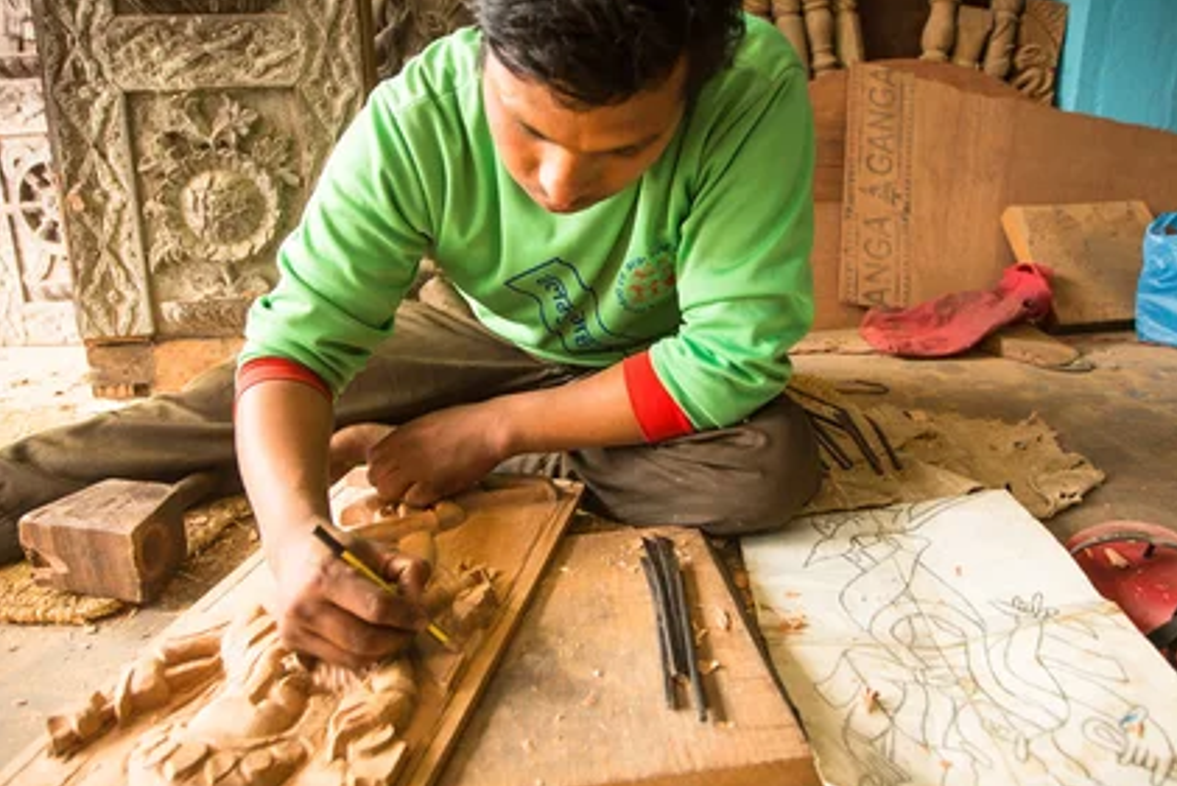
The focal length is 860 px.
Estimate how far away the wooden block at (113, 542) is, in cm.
158.7
